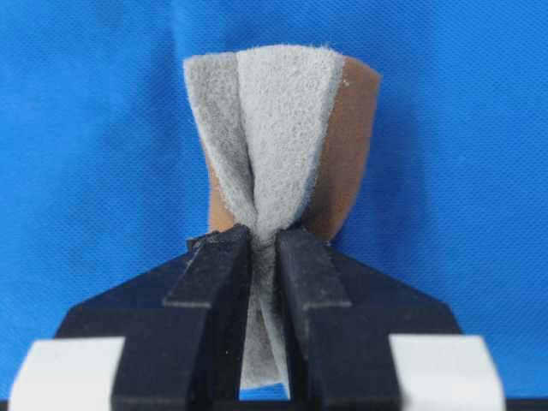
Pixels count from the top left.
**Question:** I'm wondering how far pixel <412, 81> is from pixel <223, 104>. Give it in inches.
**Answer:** 2.6 inches

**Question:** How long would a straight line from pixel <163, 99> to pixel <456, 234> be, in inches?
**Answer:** 4.3 inches

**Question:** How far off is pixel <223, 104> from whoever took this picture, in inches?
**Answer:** 6.3 inches

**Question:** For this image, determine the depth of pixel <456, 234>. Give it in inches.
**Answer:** 7.0 inches

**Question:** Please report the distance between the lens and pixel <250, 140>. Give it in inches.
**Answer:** 6.3 inches

